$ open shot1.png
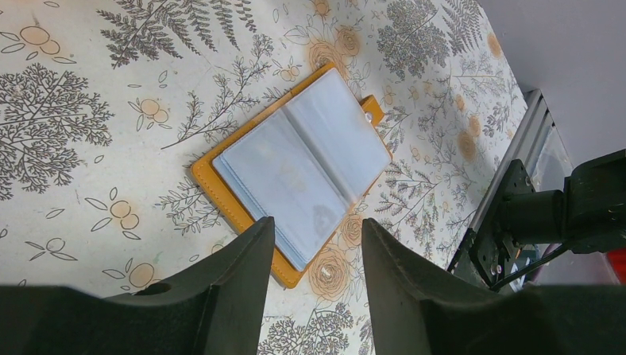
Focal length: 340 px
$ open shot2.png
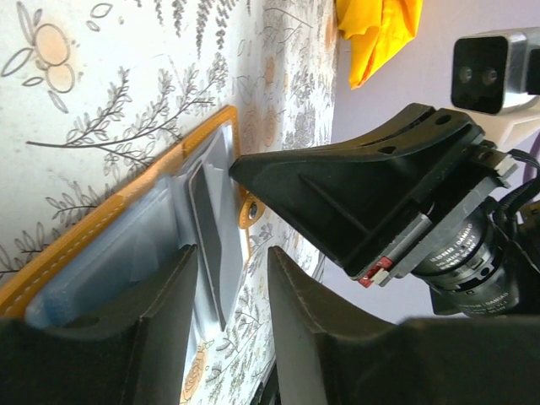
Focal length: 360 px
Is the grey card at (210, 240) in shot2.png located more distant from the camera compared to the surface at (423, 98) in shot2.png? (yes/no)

No.

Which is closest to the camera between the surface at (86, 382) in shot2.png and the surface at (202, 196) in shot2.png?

The surface at (86, 382) in shot2.png.

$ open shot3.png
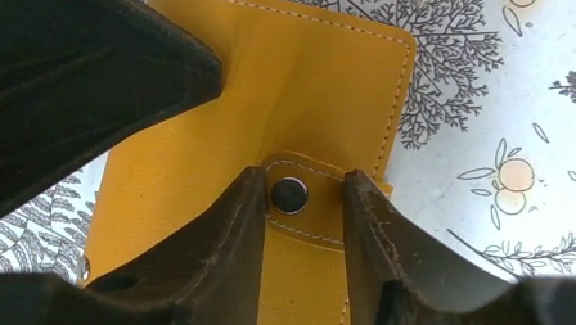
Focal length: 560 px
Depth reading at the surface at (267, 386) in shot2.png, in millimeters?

363 mm.

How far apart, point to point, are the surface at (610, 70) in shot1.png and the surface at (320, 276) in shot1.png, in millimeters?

591 mm.

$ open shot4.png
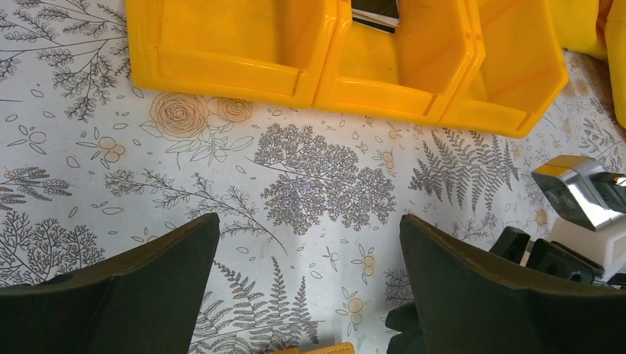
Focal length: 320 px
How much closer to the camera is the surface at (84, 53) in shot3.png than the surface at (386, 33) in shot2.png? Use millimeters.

420 mm.

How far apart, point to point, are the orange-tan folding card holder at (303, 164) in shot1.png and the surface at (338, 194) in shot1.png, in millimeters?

37 mm.

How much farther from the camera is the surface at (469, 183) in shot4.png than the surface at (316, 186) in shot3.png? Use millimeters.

173 mm.

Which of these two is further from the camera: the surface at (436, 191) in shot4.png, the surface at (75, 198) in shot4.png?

The surface at (436, 191) in shot4.png.

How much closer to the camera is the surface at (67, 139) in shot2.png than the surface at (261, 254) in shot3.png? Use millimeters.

37 mm.

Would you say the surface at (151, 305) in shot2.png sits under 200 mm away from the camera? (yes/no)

Yes.

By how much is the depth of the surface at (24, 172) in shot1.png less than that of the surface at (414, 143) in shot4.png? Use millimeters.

146 mm.

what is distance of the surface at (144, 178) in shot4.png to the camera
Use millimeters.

211 mm.

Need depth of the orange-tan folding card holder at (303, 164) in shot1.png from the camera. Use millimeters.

245 mm.

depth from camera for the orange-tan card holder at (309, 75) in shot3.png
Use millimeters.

151 mm.

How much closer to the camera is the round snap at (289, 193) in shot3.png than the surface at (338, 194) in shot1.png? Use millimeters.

109 mm.

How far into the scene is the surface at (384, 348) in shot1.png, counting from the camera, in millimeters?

96 mm.

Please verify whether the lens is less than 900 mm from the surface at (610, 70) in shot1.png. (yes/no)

Yes.

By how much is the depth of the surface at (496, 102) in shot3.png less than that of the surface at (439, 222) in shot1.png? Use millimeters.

192 mm.

